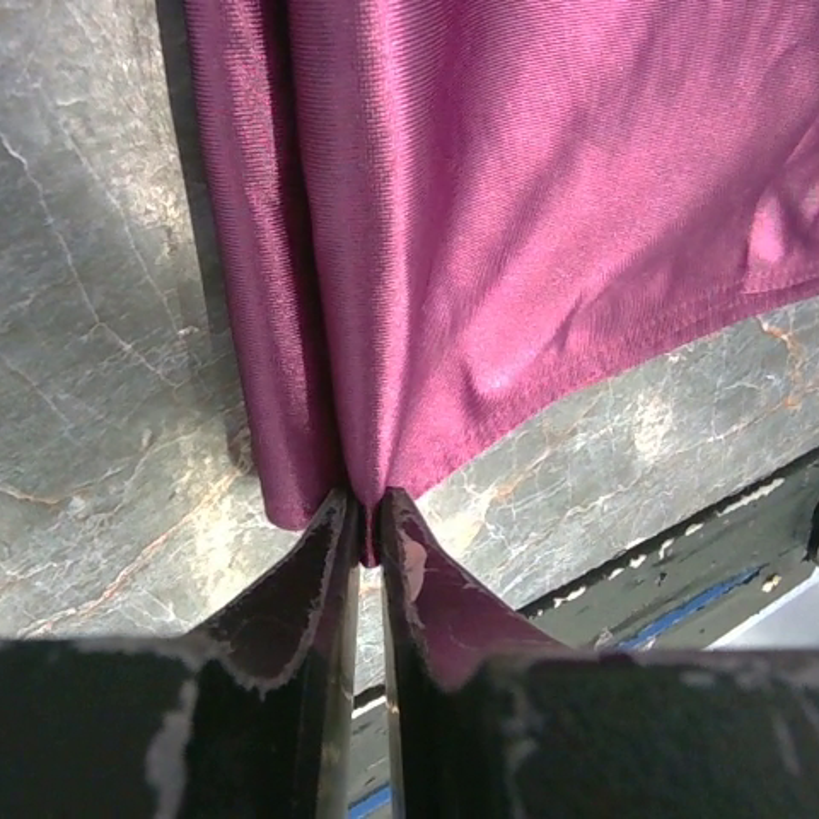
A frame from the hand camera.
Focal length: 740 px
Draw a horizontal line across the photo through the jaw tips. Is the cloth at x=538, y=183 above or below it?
Above.
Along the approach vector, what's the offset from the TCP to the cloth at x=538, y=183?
5.3 centimetres.
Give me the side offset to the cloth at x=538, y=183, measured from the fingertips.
Right 3.6 centimetres.
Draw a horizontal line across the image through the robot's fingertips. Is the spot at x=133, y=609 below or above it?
Below.
